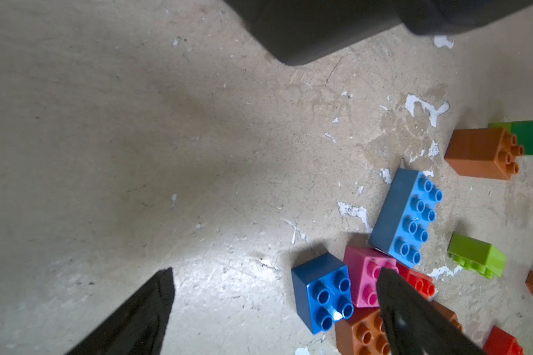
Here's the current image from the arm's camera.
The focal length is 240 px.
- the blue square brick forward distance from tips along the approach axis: 1.1 inches
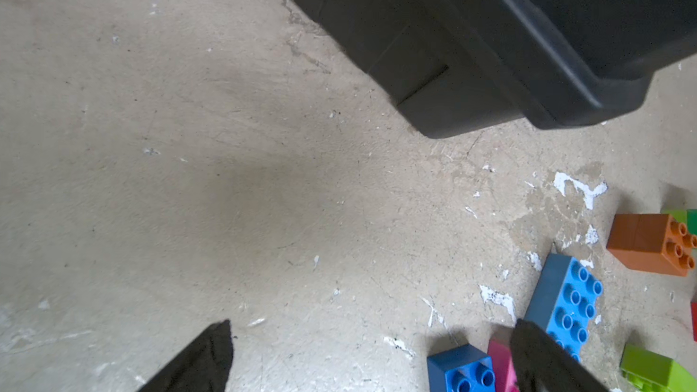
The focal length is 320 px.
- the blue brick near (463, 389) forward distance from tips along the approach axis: 1.6 inches
